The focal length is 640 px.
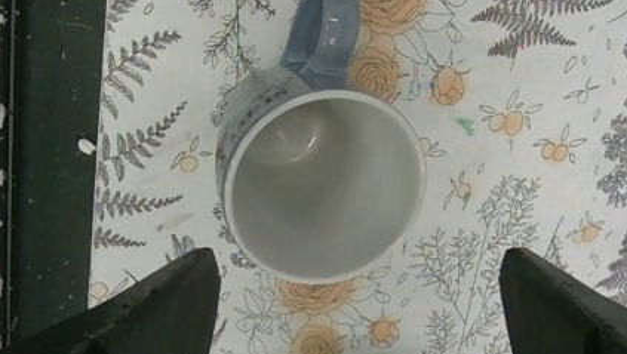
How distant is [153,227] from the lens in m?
0.29

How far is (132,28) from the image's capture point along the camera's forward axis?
0.855 feet

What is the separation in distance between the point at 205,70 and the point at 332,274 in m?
0.11

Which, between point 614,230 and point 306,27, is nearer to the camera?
point 306,27

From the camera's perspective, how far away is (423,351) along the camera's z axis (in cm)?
36.5

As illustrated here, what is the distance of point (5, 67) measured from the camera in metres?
0.26

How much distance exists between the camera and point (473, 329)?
14.50 inches

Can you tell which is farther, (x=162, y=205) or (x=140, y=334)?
(x=162, y=205)

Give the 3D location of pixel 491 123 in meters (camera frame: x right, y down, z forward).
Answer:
(0.090, -0.027, 0.319)

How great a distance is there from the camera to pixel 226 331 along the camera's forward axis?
32.6 centimetres

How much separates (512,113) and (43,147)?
0.713 ft

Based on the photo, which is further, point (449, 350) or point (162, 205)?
point (449, 350)

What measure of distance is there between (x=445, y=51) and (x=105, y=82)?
0.493ft

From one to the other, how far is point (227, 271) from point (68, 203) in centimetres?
7.8

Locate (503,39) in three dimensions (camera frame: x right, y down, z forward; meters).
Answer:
(0.091, -0.066, 0.303)

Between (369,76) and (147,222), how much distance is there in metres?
0.12

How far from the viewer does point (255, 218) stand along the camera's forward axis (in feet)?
0.75

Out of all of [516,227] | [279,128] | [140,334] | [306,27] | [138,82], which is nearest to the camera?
[140,334]

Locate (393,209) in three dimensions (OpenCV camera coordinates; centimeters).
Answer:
(2.9, 1.2, 22.9)

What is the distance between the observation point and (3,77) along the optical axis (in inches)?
10.08

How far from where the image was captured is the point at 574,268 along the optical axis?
0.37 meters

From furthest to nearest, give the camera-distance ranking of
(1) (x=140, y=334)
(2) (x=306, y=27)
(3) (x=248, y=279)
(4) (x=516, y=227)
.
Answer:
(4) (x=516, y=227) > (3) (x=248, y=279) > (2) (x=306, y=27) > (1) (x=140, y=334)

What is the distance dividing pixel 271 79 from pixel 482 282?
19.3cm
